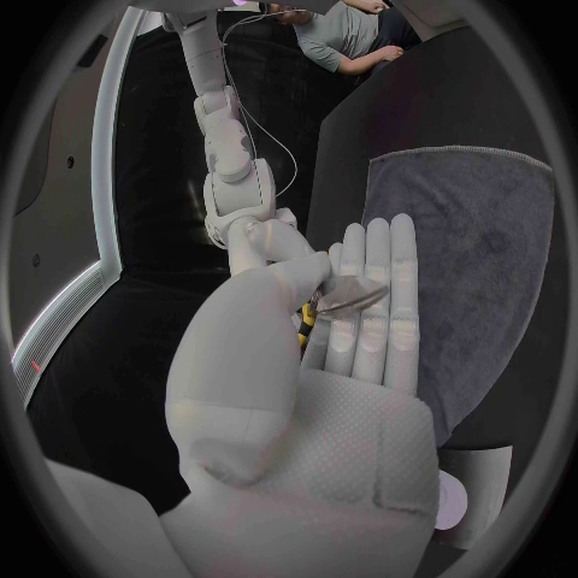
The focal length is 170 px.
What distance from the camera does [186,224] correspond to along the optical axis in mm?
1094

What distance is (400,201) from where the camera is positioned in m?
0.212

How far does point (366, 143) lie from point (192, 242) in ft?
4.408

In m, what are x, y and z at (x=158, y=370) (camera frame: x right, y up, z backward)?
(-0.672, -0.326, -0.617)

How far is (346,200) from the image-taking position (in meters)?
0.383

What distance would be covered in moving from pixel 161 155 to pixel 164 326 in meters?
0.966

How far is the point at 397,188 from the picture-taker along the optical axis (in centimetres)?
21.4

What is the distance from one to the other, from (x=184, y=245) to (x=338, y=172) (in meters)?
1.289

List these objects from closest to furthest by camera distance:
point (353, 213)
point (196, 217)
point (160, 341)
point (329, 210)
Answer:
point (353, 213) → point (329, 210) → point (160, 341) → point (196, 217)

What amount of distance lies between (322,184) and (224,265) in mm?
1073

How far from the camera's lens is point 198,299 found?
1.144 m

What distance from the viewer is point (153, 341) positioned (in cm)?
73.4

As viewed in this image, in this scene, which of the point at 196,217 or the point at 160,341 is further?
the point at 196,217

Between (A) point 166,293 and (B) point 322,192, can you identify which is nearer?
(B) point 322,192

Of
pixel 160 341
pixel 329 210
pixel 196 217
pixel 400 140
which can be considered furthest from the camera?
pixel 196 217

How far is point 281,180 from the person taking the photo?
99.8 cm

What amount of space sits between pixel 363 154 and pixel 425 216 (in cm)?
21.3

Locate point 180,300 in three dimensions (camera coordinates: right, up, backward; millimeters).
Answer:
(-856, -65, -1076)

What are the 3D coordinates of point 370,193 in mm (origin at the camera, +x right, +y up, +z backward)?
(160, 157, -284)

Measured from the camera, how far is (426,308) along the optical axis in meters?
0.169

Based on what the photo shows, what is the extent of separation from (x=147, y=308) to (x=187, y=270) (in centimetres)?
48.2

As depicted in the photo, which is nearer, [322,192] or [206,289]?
[322,192]

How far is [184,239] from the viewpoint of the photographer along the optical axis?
3.777 ft
